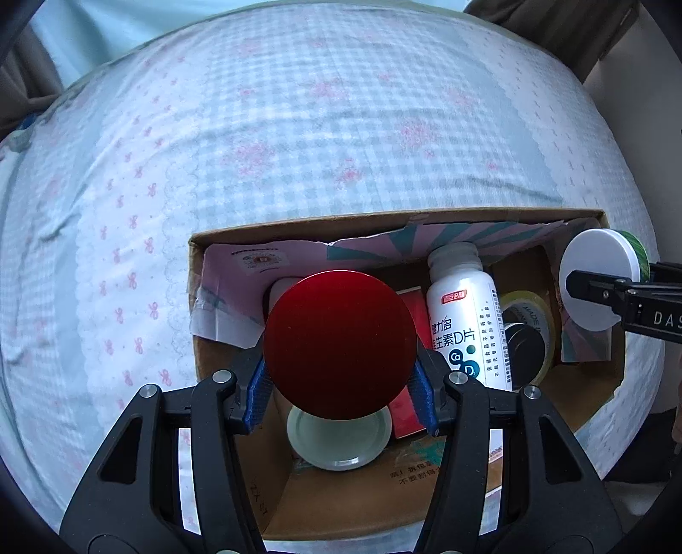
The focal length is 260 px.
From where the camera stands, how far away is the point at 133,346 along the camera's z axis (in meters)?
0.173

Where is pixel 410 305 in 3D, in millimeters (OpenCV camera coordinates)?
(45, 29, 167)

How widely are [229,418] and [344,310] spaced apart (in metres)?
0.049

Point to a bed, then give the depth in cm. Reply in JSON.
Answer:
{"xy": [299, 127], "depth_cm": 23.2}

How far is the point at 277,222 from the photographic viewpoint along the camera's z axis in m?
0.111

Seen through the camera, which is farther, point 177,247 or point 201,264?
point 177,247

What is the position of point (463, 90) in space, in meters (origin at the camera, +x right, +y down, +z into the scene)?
(0.162, -0.228, 0.269)

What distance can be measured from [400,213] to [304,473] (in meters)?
0.189

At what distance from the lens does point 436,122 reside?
0.816 feet

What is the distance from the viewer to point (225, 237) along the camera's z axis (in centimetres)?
11.1

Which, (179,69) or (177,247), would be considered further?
(179,69)

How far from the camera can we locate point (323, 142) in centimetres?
23.0

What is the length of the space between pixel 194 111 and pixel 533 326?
411mm

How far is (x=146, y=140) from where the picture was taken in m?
0.217

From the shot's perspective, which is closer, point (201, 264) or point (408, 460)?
point (201, 264)

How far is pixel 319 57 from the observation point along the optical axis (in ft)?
0.849

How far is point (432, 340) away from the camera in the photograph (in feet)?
0.516

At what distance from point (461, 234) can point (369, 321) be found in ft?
0.326
